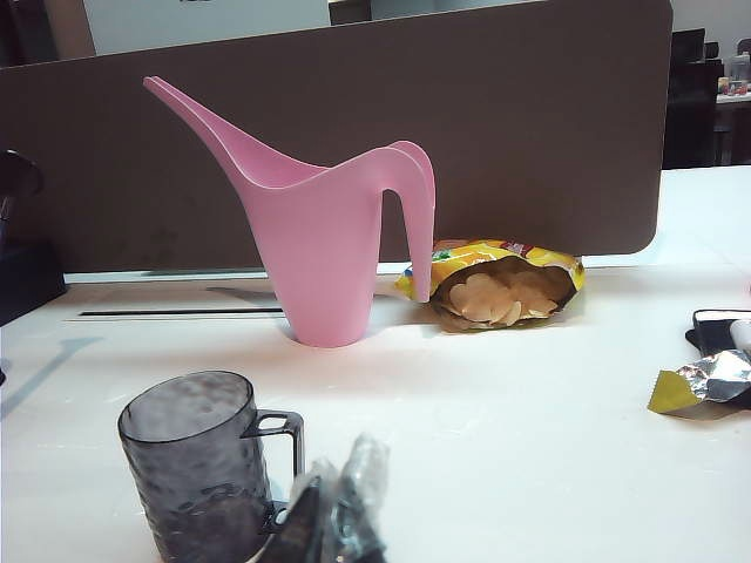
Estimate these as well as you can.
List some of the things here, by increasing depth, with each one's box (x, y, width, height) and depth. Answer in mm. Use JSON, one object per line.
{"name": "gray transparent mug", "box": [119, 371, 185, 192], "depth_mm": 288}
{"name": "silver foil wrapper", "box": [648, 350, 103, 64], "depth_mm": 411}
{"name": "pink watering can", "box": [144, 76, 291, 271], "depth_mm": 523}
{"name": "yellow chip bag", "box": [395, 239, 189, 91], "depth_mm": 621}

